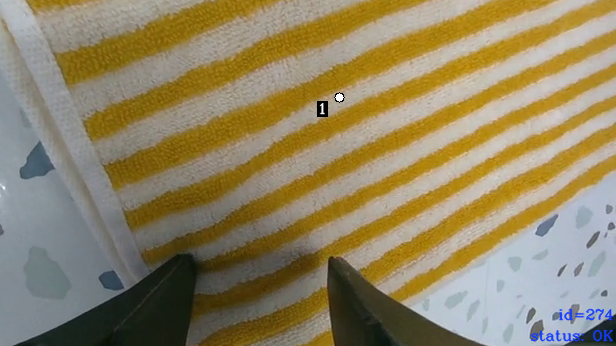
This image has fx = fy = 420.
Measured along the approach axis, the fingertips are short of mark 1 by 0.053 m.
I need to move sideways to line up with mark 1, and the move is 0.031 m right.
